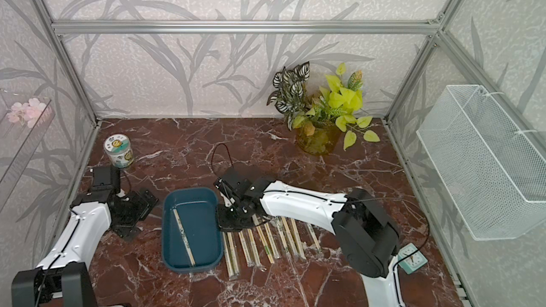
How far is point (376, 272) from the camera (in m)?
0.51
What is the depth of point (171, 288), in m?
0.83
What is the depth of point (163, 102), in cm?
122.3
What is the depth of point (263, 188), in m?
0.68
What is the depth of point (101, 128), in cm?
120.5
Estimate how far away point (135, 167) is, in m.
1.09
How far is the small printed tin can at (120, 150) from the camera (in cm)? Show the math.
Edges: (112, 134), (128, 166)
Physical size: about 12.2 cm
Size in the image = sqrt((128 - 112)^2 + (166 - 134)^2) = 36 px
Focal length: about 310 px
Distance = focal length * physical size / size in the image = 310 * 12.2 / 36 = 105.1 cm
